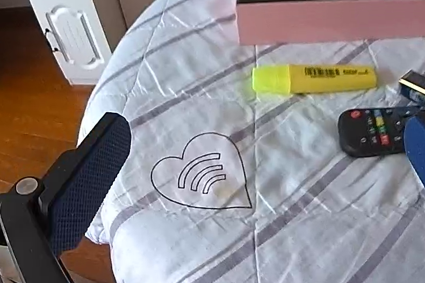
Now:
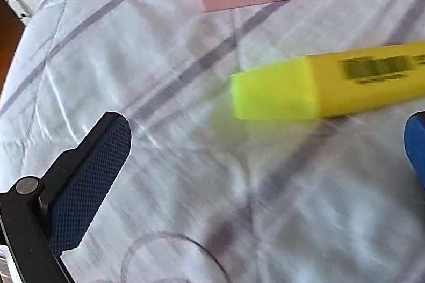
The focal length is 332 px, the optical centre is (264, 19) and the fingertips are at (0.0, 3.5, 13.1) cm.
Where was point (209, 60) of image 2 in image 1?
[241, 65]
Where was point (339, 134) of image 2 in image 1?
[300, 102]
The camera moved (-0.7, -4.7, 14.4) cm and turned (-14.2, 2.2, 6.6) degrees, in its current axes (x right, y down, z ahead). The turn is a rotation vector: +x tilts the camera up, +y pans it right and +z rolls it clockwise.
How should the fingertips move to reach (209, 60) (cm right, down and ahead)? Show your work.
In image 1: (241, 65)
Lens distortion: small
With the camera's turn undone = (241, 65) rotated by (14.2, -2.2, -6.6) degrees = (229, -14)
Disparity in y = -14 − 60 = -74 px
Pixels from centre = -14 − 19 = -33 px
Depth = (focal length × move down − pixels from centre × move ahead) / disparity = (332 × (-4.7) − (-33) × 14.4) / (-74) = (-1560.4 − (-475.2)) / (-74) = -1085.2 / (-74) = 14.7 cm
Right of the camera = (x − centre x) × depth / focal length = (209 − 264) × 14.7 / 332 = -2.4 cm
Down from the camera = (y − centre y) × depth / focal length = (60 − 19) × 14.7 / 332 = 1.8 cm
From the fingertips = (right, down, depth) − fingertips = (-2.4, 1.8, 14.7) − (0.0, 3.5, 13.1) = (-2.4, -1.7, 1.6) cm
If I closed now, would that point be between the fingertips? no
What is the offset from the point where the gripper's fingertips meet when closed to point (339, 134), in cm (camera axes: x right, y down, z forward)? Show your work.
In image 1: (300, 102)
Lens distortion: small
With the camera's turn undone = (300, 102) rotated by (14.2, -2.2, -6.6) degrees = (291, 14)
Disparity in y = 14 − 134 = -120 px
Pixels from centre = 14 − 19 = -5 px
Depth = (focal length × move down − pixels from centre × move ahead) / disparity = (332 × (-4.7) − (-5) × 14.4) / (-120) = (-1560.4 − (-72)) / (-120) = -1488.4 / (-120) = 12.4 cm
Right of the camera ≈ 3.0 cm
Down from the camera ≈ 4.6 cm
From the fingertips = (right, down, depth) − fingertips = (3.0, 4.6, 12.4) − (0.0, 3.5, 13.1) = (3.0, 1.1, -0.7) cm
If I closed now, would that point be between the fingertips? maybe
